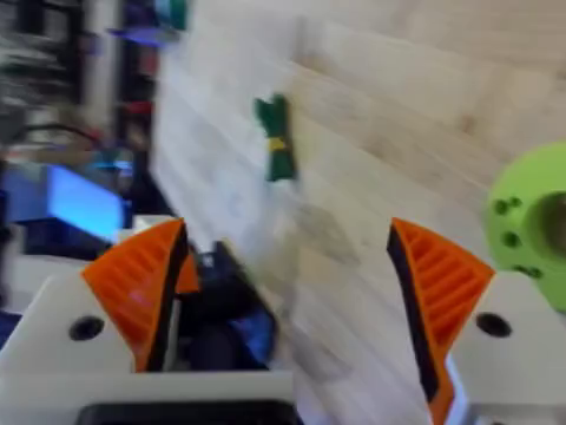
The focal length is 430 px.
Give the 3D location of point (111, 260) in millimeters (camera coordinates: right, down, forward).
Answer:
(-57, 16, 143)

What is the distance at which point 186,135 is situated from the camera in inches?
30.24

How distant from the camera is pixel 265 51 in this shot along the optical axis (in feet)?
1.65

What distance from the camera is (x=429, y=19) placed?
0.993 ft

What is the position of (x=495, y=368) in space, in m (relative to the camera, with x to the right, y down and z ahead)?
(0.050, 0.037, 0.103)

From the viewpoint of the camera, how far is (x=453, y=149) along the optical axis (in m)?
0.29

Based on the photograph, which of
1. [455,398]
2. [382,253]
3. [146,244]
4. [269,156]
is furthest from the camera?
[269,156]

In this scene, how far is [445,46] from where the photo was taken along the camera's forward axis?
293mm

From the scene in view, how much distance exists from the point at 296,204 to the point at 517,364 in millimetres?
370

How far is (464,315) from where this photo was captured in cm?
12.4

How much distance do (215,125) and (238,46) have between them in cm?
13.2

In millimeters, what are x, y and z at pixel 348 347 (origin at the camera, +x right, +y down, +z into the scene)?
(62, 128, 411)

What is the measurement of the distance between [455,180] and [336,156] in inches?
5.22

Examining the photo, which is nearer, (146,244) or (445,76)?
(146,244)

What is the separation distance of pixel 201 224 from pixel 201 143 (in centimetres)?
13.7

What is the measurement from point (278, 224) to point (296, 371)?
169 mm

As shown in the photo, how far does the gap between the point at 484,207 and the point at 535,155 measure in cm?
5.8

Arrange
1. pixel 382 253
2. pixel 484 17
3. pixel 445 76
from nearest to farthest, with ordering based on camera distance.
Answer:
pixel 484 17, pixel 445 76, pixel 382 253

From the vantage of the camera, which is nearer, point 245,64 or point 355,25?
point 355,25

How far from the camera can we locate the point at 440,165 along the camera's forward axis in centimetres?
30.4

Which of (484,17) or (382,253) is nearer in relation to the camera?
(484,17)

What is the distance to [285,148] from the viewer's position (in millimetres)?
466

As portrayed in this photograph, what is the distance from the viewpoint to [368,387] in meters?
0.39
